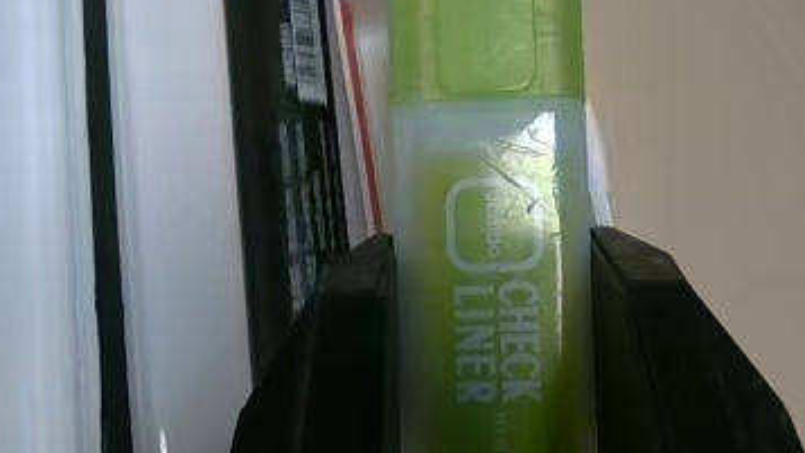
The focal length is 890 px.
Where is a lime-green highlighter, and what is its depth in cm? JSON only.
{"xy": [483, 172], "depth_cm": 11.1}
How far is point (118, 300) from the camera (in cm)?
15.5
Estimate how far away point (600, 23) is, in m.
0.168
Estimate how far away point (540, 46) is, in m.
0.113
